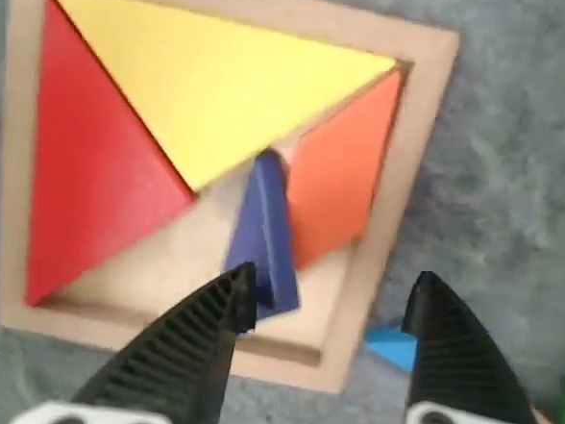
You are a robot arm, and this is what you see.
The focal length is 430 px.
- Find the depth of the orange triangle near [344, 181]. No need to be exact. Use a full sentence.
- The orange triangle near [344, 181] sits 13 cm from the camera.
- Find the depth of the red triangle near [85, 162]. No need to be exact. Use a full sentence.
- The red triangle near [85, 162] sits 13 cm from the camera.
- Find the depth of the yellow triangle near [214, 94]. No need to be exact. Use a full sentence.
- The yellow triangle near [214, 94] sits 12 cm from the camera.
